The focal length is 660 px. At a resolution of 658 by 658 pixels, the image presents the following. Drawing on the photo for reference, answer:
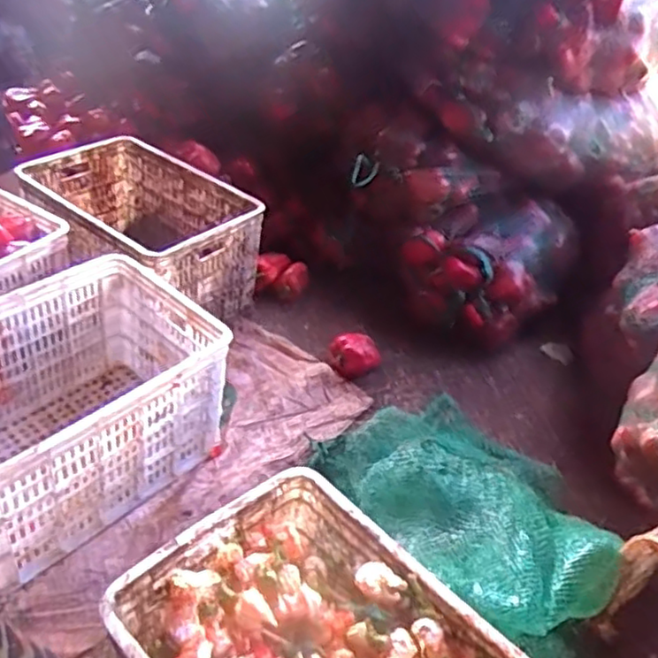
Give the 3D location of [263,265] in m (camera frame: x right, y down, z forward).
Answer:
(-0.168, -0.160, 1.662)

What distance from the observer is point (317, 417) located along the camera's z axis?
1.393 metres

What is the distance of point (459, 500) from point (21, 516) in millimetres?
680

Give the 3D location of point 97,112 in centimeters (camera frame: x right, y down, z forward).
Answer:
(-73.1, -68.3, 204.8)

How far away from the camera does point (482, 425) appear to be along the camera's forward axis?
1.431m

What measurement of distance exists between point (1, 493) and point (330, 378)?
754 mm

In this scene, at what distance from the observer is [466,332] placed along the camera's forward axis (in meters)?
1.579

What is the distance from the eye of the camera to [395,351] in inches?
62.98

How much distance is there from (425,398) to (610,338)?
1.424 feet

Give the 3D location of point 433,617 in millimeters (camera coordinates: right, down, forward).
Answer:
(130, 360, 825)

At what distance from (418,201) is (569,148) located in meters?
0.360

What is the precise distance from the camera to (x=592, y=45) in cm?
142.2

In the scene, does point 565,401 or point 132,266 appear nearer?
point 132,266

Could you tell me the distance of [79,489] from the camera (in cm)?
102.2

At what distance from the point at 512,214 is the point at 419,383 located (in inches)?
19.60

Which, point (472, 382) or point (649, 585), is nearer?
point (649, 585)

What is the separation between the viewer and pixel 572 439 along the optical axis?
1.462 meters

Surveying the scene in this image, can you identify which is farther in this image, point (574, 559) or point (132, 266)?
point (132, 266)

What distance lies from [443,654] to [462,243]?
0.987 metres

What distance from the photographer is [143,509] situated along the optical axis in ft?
3.786

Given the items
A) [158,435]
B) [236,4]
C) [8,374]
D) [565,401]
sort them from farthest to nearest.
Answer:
[236,4] → [565,401] → [8,374] → [158,435]

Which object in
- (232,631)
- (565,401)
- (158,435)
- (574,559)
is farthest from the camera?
(565,401)

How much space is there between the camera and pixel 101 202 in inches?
68.74
